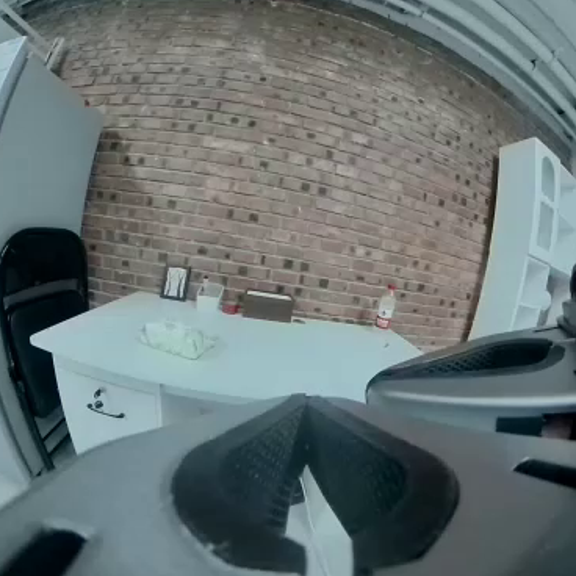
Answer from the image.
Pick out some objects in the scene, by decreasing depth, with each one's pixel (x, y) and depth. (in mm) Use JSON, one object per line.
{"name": "plastic bottle", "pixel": [387, 306], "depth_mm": 975}
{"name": "brown box", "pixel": [255, 304], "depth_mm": 915}

